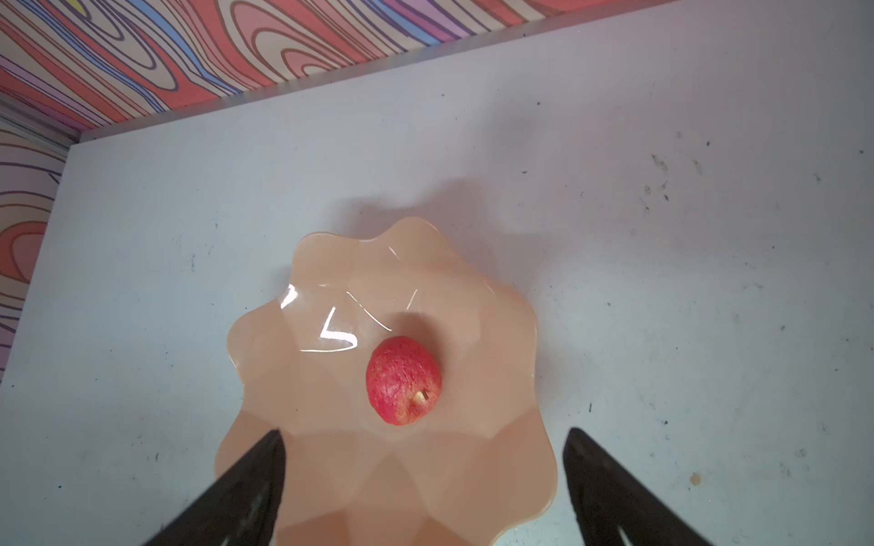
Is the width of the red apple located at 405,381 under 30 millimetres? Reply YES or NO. NO
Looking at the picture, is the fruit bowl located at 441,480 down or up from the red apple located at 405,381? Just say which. down
